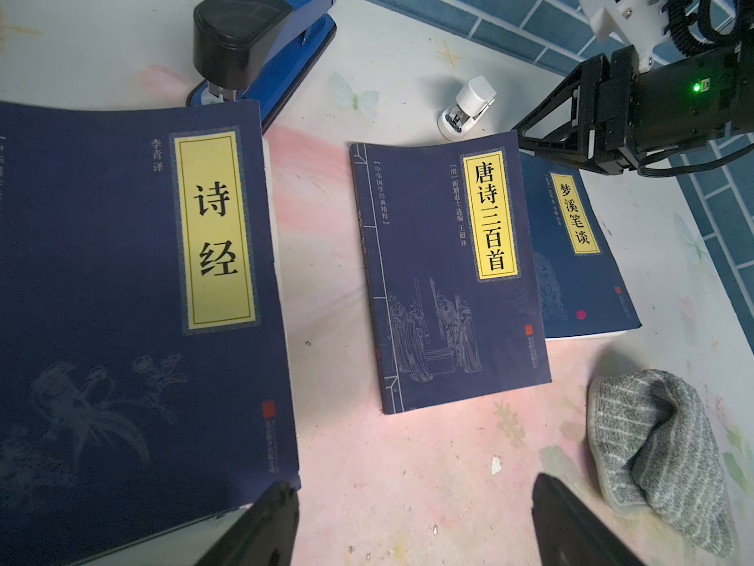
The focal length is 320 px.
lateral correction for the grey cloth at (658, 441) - right: 201 mm
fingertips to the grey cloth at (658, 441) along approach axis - 122 mm
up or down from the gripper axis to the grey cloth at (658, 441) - down
